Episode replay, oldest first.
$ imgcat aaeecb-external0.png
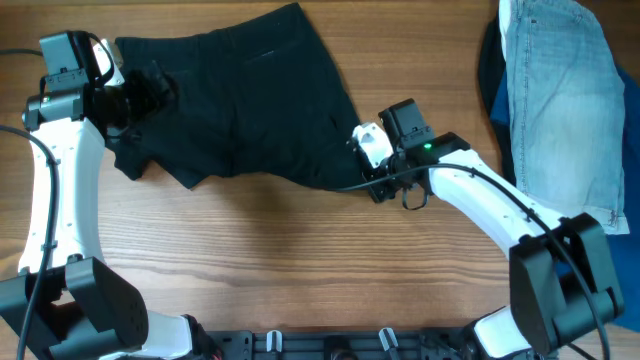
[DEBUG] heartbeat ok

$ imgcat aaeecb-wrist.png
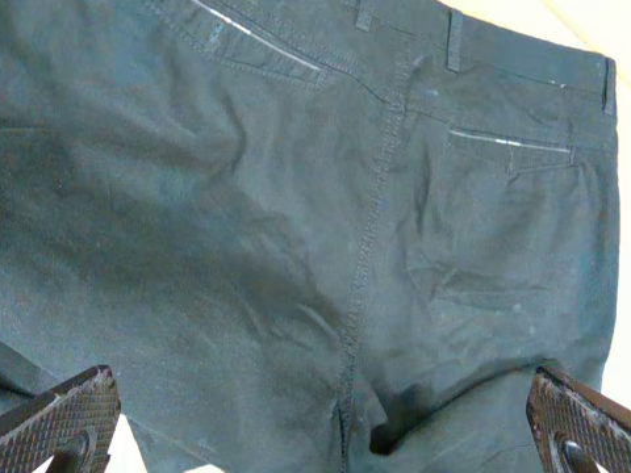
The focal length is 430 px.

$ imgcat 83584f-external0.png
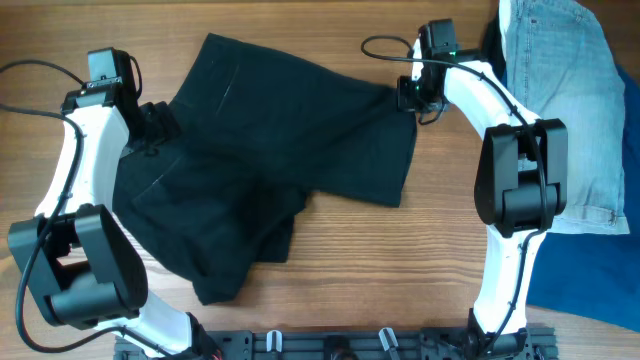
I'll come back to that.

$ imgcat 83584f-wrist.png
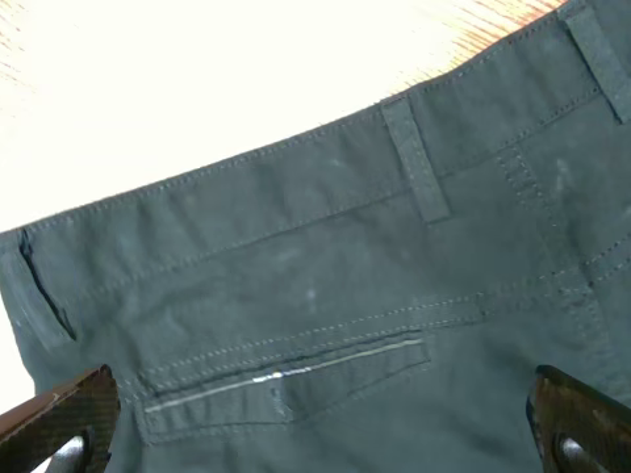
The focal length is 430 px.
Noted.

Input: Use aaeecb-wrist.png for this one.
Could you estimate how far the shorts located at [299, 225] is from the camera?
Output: Approximately 28.8 centimetres
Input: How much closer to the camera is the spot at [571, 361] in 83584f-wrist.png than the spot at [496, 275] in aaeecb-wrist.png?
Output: 16.6 centimetres
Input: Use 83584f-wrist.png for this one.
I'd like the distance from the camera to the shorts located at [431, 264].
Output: Approximately 18.3 centimetres
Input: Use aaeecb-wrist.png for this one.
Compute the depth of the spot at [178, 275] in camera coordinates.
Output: Approximately 25.4 centimetres
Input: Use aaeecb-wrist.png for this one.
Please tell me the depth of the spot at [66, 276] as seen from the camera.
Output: Approximately 22.7 centimetres
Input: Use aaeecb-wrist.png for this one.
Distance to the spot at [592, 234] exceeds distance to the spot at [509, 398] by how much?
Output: Approximately 5.2 centimetres
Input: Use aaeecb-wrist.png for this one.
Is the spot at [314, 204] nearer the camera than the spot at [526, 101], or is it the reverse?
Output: The spot at [314, 204]
